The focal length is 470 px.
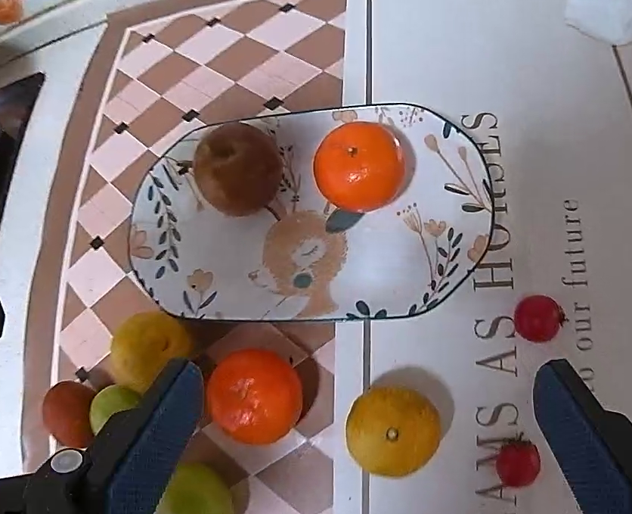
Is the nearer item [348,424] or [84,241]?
[348,424]

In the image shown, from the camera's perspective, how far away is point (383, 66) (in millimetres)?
375

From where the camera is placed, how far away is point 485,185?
29.6 cm

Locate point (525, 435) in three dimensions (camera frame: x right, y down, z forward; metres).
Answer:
(0.136, 0.121, 0.273)

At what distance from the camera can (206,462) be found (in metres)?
0.324

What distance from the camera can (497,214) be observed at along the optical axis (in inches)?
12.50

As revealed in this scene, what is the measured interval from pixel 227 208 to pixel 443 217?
5.98 inches

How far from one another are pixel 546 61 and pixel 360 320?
0.269 metres

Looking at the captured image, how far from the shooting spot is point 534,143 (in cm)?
32.3

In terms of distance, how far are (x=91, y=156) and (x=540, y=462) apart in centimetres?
47.7

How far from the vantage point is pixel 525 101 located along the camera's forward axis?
1.096 ft

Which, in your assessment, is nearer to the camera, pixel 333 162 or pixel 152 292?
pixel 333 162

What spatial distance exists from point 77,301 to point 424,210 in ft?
1.037

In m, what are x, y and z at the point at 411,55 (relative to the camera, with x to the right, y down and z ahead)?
(0.080, -0.174, 0.371)

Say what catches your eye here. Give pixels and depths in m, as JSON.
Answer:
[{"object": "orange", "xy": [359, 166], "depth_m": 0.295}, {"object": "patterned oval plate", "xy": [174, 246], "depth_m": 0.367}, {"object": "crumpled tissue", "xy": [608, 15], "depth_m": 0.321}, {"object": "brown apple", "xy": [240, 168], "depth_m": 0.308}]

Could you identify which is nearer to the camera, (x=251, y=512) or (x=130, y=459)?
(x=130, y=459)

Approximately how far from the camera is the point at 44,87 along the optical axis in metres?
0.501

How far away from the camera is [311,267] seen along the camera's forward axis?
0.334 meters
